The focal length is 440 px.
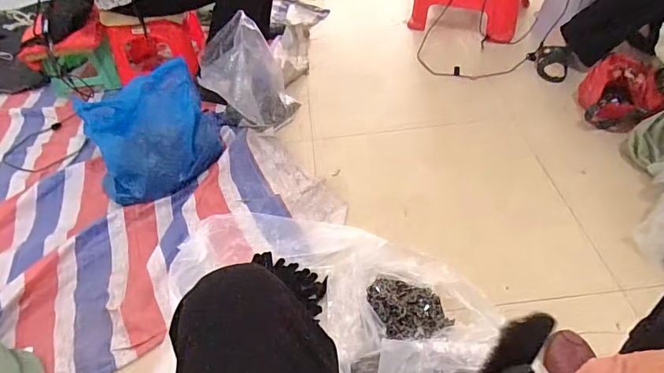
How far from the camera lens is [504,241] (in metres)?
1.10

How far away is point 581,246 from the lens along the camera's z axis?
3.320 feet

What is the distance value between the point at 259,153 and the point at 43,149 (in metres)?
0.73

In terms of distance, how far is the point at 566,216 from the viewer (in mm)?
1064

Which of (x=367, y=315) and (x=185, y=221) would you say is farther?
(x=185, y=221)

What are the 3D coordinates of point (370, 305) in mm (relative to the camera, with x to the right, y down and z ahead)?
(74, 232, 858)

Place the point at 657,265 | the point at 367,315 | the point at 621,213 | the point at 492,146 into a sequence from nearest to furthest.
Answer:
the point at 367,315 < the point at 657,265 < the point at 621,213 < the point at 492,146

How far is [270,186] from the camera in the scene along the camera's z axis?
3.997 feet

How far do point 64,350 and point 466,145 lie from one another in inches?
43.79

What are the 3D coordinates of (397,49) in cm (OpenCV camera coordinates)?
(25.2, -52.4, 169.7)

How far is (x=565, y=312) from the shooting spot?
94.6 cm

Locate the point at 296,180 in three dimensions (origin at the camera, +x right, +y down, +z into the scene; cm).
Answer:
(-9.9, -1.6, 122.1)

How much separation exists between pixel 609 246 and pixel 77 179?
4.530 feet

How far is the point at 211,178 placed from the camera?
1.21 meters

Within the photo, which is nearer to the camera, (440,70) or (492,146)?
(492,146)

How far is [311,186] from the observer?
3.763 ft

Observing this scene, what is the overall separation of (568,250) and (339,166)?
2.035ft

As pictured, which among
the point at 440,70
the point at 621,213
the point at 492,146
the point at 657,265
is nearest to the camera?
the point at 657,265

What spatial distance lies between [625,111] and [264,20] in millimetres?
1199

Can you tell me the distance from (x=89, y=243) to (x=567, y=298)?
1122 millimetres

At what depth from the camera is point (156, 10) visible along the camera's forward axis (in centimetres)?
143.2

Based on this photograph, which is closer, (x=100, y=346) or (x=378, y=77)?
(x=100, y=346)

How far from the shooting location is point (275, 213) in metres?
1.12
